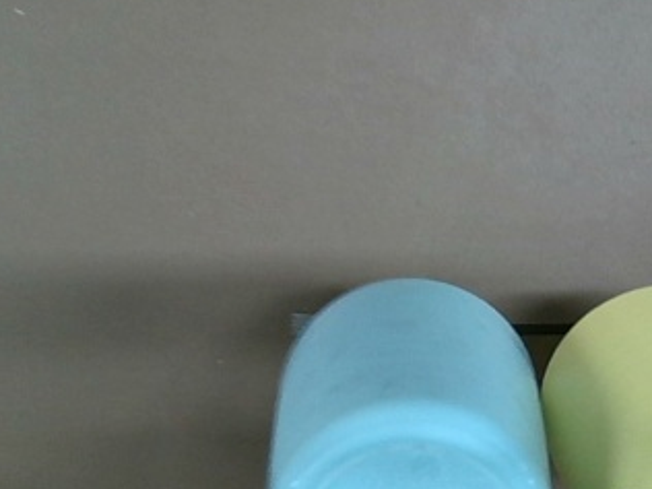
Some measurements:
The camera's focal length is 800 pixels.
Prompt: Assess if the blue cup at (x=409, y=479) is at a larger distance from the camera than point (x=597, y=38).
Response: No

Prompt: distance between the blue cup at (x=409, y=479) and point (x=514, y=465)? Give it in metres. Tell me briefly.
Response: Approximately 0.022 m.

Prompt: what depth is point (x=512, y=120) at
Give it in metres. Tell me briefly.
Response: Roughly 0.306 m from the viewpoint.

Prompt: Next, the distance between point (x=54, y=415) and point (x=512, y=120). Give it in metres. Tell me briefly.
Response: Roughly 0.215 m.

